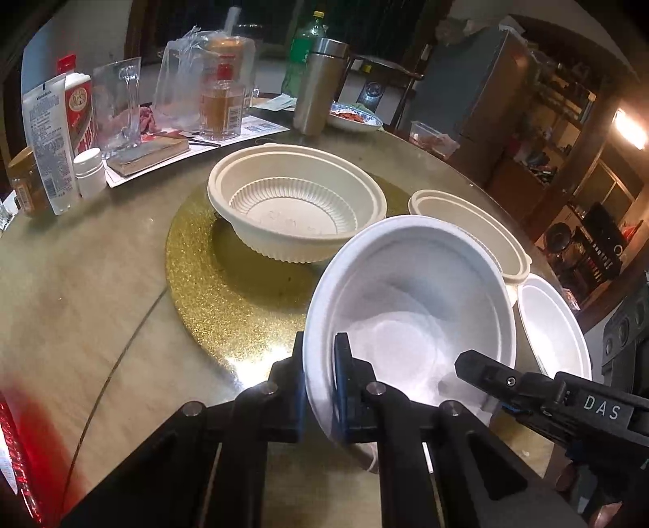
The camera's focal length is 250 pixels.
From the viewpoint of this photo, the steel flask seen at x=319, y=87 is 335 mm away.
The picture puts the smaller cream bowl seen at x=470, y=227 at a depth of 266 mm.
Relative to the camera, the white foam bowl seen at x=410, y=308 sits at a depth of 155 mm.
